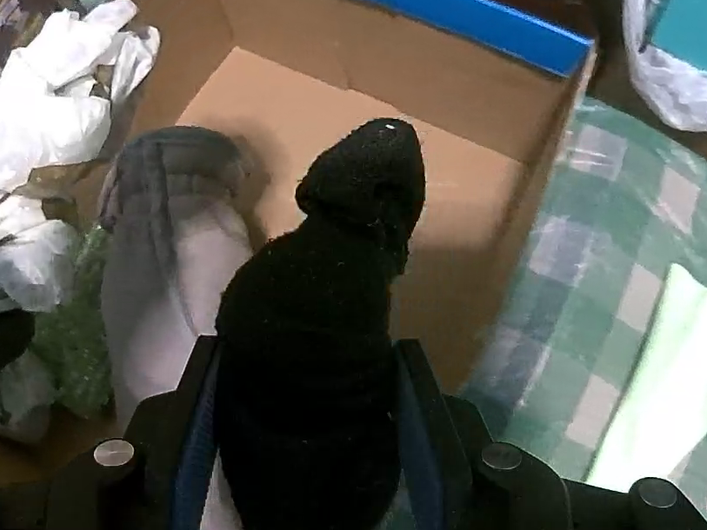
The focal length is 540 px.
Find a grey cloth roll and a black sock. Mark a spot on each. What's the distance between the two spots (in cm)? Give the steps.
Grey cloth roll: pixel (166, 285), depth ≈ 21.7 cm
Black sock: pixel (323, 337), depth ≈ 10.1 cm
Offset across the image ≈ 6.2 cm
Depth offset = 21.7 - 10.1 = 11.6 cm
Total distance = √(offset across the image² + depth offset²) = √(6.2² + 11.6²) = 13.2 cm
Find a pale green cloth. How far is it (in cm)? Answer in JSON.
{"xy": [679, 354], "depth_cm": 23.2}
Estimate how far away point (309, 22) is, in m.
0.287
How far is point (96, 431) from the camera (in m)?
0.263
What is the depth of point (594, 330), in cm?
24.6
